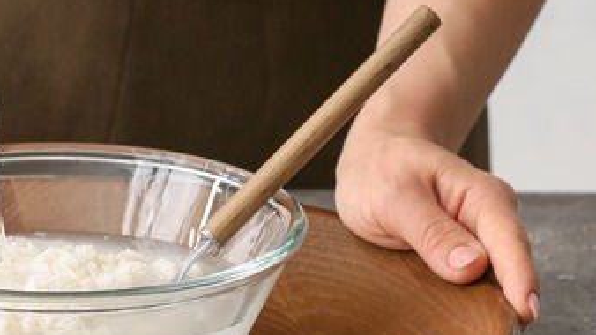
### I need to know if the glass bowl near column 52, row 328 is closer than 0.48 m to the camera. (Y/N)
N

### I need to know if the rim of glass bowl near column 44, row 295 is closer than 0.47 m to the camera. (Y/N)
N

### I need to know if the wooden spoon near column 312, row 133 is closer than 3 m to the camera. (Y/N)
Y

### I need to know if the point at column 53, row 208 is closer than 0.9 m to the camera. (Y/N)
N

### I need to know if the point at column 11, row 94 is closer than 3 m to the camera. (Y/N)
Y

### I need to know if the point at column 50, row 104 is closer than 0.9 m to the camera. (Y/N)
N

